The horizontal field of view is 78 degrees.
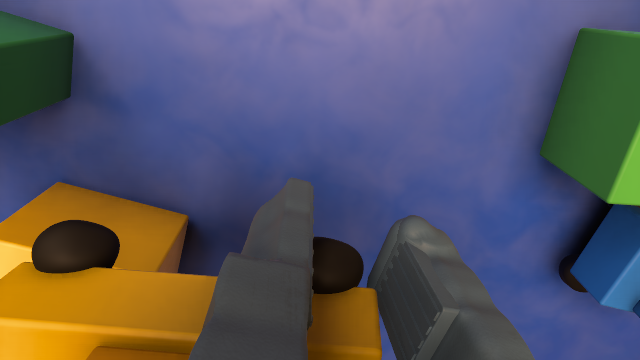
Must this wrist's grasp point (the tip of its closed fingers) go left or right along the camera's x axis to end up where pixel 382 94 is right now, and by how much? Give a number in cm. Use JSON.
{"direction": "right", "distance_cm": 4.5}

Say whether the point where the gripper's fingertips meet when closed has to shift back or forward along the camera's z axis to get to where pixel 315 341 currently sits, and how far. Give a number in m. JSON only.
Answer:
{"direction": "back", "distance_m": 0.034}

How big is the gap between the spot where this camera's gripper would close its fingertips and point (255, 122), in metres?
0.122

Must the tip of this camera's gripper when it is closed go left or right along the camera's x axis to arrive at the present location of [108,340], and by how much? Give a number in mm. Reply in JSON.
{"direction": "left", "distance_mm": 57}

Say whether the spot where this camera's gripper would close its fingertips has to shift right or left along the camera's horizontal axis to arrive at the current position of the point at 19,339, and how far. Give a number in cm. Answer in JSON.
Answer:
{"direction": "left", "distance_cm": 8.5}

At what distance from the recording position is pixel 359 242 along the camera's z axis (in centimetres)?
29.4

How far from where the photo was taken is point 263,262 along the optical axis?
0.299 feet

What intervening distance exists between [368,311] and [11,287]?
118 millimetres

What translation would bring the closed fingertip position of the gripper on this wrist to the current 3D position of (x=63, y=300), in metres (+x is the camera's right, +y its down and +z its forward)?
(-0.076, 0.023, -0.022)

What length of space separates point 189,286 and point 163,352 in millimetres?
24

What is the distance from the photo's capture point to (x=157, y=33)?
23.2cm

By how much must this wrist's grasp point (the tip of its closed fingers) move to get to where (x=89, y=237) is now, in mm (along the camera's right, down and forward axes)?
(-78, 6, -5)

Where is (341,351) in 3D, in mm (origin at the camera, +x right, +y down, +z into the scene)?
(6, 49, 114)

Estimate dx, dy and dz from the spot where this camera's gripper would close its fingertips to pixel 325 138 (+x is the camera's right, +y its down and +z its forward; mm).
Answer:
(10, -42, 110)

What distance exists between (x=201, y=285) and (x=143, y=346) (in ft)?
0.084

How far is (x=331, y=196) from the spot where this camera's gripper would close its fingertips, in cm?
12.9

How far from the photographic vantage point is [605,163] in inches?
8.08

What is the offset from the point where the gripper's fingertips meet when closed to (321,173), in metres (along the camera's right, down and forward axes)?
(0.007, -0.020, 0.120)

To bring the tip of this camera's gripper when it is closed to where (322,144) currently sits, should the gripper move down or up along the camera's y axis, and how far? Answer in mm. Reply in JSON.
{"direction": "up", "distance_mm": 39}

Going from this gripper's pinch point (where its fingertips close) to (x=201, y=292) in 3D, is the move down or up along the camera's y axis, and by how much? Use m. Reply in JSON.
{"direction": "down", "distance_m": 0.022}
